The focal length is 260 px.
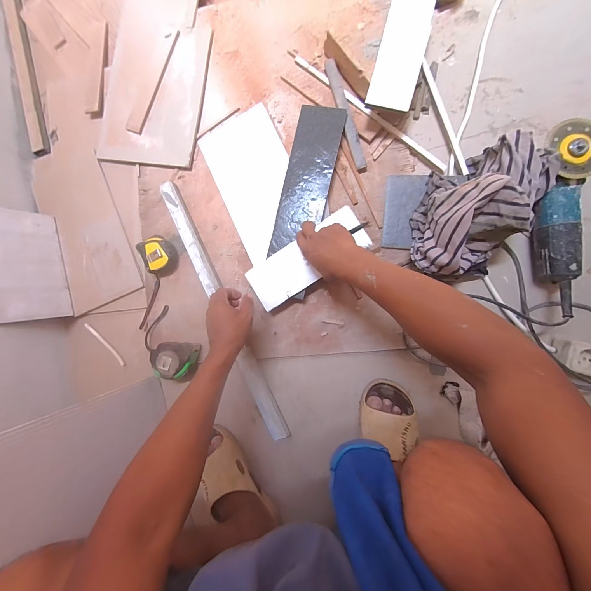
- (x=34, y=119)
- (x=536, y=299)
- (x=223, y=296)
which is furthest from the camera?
(x=34, y=119)

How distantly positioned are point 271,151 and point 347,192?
186 mm

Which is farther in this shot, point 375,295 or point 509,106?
point 509,106

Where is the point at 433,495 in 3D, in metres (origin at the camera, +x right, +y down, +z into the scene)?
(0.094, 0.136, 0.176)

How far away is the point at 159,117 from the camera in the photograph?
0.590 metres

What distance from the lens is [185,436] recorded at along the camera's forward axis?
0.321 m

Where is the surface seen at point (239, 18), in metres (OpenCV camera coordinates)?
(-0.124, -0.619, 0.575)

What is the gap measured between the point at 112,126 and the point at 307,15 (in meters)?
0.506

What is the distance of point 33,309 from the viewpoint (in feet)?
1.857

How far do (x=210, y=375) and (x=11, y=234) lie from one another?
0.566m

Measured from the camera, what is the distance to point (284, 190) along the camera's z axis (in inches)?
21.17

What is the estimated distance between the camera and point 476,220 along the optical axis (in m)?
0.423

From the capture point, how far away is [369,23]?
48.8 centimetres

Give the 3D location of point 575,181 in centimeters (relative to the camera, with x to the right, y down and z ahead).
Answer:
(47.8, -19.5, 43.6)

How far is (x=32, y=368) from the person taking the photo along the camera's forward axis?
2.024ft

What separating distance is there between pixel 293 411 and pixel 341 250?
0.370 meters

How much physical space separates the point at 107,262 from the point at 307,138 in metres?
0.537

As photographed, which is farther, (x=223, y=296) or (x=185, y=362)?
(x=185, y=362)

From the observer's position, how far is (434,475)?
189 millimetres

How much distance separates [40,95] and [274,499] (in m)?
1.152

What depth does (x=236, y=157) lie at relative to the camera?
57.3 centimetres

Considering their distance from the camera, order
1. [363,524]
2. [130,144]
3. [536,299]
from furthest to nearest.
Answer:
[130,144] → [536,299] → [363,524]

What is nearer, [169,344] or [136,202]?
[169,344]
